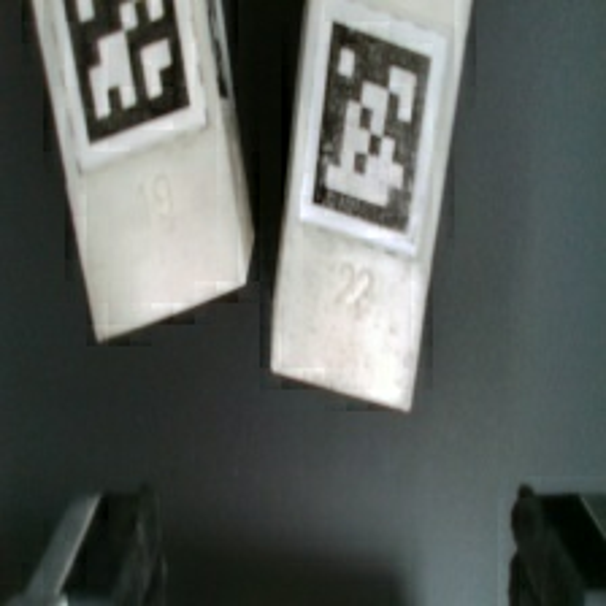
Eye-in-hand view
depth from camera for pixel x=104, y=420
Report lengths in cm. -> 11.7 centimeters.
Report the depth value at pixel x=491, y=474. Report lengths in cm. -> 12.6 centimeters.
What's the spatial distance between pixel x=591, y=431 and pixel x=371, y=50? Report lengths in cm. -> 9.8 centimeters.
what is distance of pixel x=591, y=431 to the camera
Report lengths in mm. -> 127 millimeters.
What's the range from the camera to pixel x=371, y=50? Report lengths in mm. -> 81 millimeters.
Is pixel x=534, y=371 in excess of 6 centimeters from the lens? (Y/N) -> Y.
